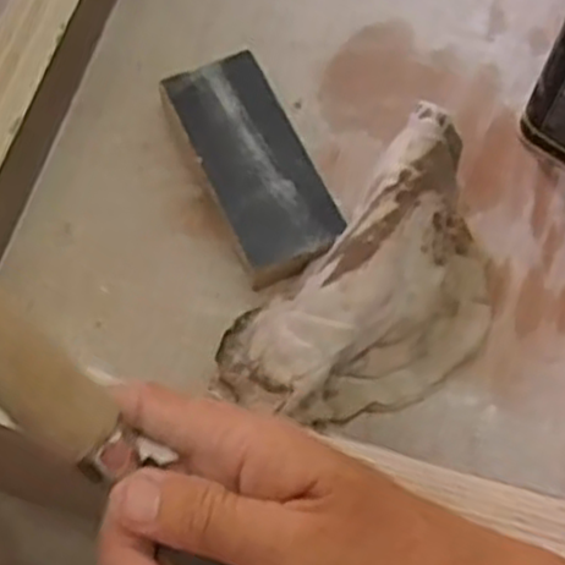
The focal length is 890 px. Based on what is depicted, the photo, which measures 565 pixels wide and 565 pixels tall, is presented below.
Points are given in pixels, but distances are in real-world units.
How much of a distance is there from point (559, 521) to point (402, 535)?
11.6cm

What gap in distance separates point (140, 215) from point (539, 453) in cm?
22.9

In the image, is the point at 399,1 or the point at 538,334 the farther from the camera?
the point at 399,1

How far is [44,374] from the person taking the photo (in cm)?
27.2

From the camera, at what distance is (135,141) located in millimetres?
486

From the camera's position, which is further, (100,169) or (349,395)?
(100,169)

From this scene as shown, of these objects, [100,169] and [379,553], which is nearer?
[379,553]

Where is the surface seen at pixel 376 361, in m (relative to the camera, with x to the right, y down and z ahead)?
(0.043, 0.037, 0.414)

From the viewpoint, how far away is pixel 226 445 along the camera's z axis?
0.280 m

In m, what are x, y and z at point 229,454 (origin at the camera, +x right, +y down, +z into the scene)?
(-0.017, 0.054, 0.279)

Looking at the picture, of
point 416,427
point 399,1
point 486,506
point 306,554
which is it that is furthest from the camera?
point 399,1

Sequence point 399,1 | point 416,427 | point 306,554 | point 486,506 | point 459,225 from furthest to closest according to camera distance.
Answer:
1. point 399,1
2. point 459,225
3. point 416,427
4. point 486,506
5. point 306,554

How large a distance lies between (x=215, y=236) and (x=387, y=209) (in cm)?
10.2

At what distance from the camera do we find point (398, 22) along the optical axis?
516mm

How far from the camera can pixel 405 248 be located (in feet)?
1.315

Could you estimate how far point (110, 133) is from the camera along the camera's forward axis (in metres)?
0.488

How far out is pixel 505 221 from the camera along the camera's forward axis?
46.1 centimetres

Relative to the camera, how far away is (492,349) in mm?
428

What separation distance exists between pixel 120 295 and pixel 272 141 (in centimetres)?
10.9

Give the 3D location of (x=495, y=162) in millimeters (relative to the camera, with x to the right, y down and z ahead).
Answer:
(113, -63, 479)

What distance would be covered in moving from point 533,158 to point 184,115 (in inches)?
7.27

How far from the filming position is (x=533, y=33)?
0.513 metres

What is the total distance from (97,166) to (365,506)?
0.912ft
